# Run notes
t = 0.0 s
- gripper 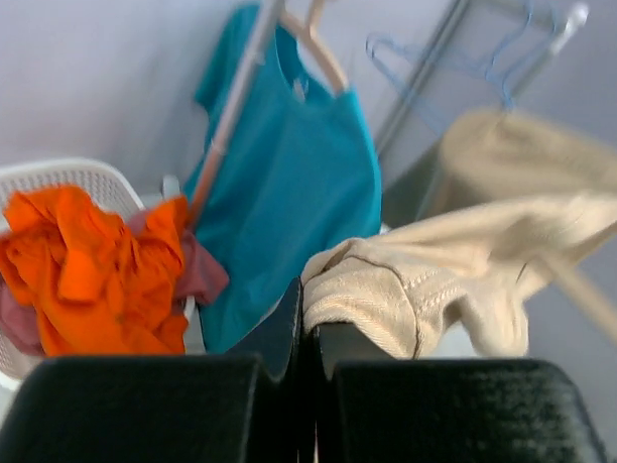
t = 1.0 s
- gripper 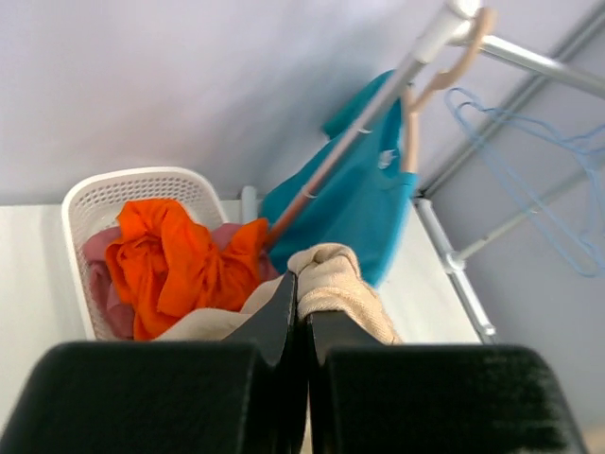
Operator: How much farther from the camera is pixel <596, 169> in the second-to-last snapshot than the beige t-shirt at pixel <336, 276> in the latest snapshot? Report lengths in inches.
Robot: 7.8
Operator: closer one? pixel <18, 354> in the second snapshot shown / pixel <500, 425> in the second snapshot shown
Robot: pixel <500, 425> in the second snapshot shown
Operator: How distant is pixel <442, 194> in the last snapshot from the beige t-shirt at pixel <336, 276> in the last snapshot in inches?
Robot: 38.3
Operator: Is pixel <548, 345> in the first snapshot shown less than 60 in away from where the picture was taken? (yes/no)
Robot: Yes.
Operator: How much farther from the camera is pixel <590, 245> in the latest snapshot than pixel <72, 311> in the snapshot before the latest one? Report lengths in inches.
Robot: 10.9
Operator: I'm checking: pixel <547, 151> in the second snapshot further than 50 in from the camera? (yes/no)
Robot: No.
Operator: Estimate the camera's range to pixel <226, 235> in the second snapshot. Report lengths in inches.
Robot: 23.7
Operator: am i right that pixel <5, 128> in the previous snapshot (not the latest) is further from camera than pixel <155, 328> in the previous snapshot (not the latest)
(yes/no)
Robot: Yes.
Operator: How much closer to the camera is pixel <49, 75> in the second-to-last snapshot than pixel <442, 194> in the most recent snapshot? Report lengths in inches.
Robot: 19.3
